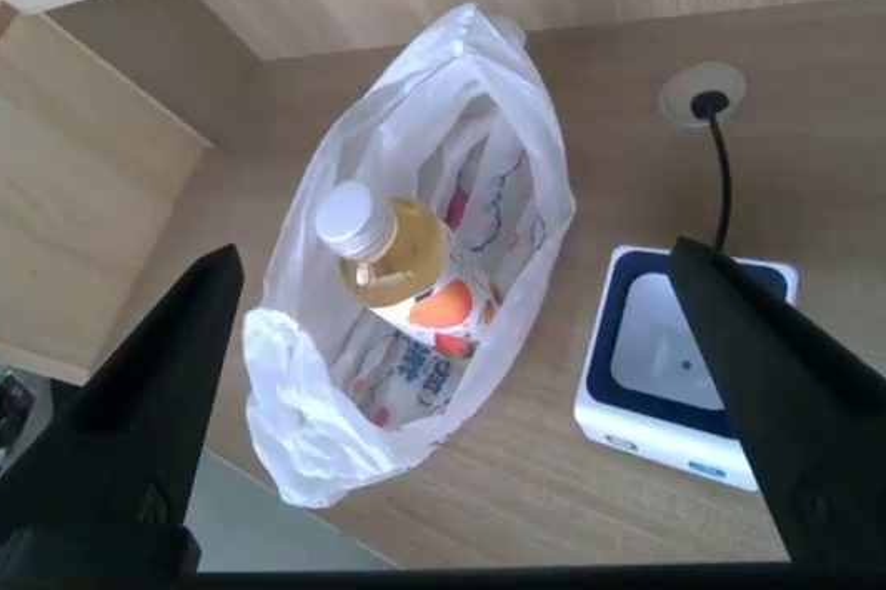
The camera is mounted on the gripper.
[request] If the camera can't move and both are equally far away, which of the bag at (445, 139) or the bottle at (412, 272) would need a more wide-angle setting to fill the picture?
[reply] The bag.
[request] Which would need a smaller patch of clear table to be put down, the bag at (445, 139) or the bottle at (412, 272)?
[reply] The bottle.
